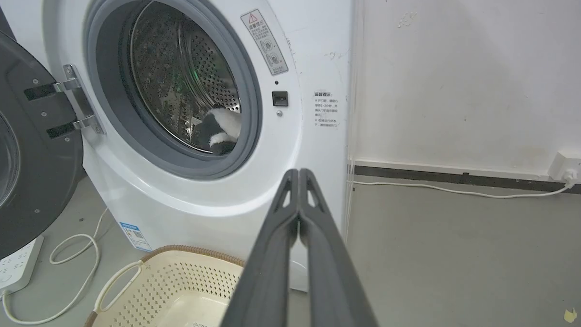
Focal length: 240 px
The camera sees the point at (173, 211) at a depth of 21 in.
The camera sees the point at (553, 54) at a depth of 24 in.
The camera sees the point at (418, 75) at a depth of 29 in.
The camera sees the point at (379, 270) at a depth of 24 in.
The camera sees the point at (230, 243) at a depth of 21 in.
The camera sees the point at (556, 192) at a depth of 30 in.
